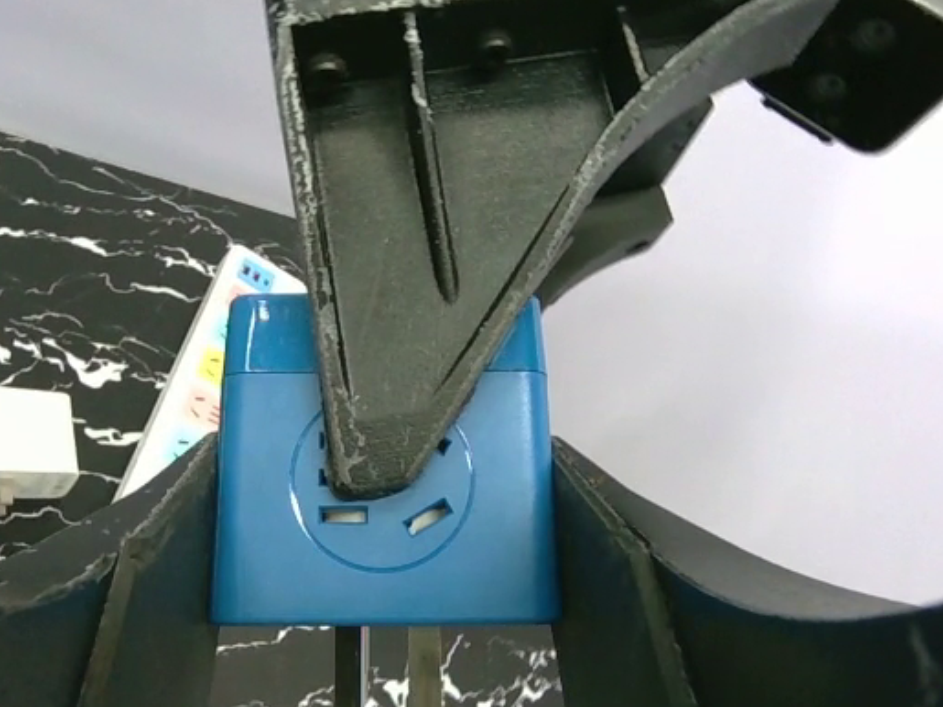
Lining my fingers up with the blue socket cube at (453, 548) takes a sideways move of 1.1 cm to the right.
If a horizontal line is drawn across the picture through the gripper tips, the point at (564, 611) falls below it.
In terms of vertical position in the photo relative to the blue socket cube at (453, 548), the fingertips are further up.
